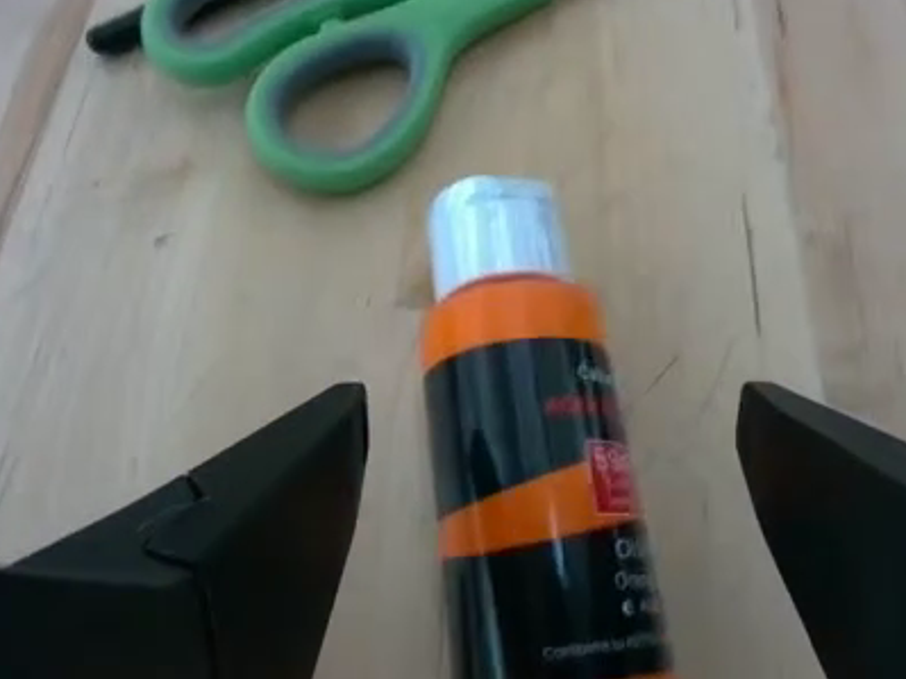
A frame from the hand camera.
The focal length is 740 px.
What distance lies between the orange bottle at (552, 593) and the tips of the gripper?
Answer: Roughly 0.025 m
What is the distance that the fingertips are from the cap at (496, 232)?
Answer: Roughly 0.037 m
